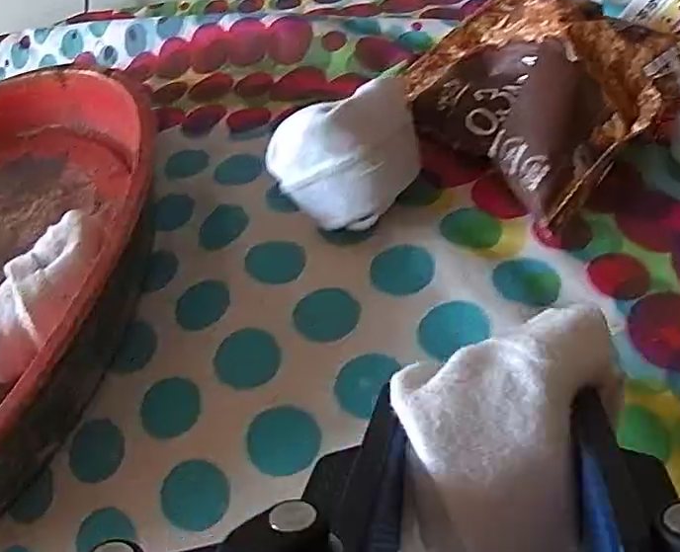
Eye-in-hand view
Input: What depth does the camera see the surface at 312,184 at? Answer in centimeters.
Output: 22.0 centimeters
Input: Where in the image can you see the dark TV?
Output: can't see any dark TV
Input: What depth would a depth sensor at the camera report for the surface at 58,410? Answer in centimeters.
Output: 18.6 centimeters
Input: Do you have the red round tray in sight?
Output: yes
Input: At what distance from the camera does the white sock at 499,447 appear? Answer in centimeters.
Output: 9.9 centimeters
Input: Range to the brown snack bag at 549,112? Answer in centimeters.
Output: 20.4 centimeters
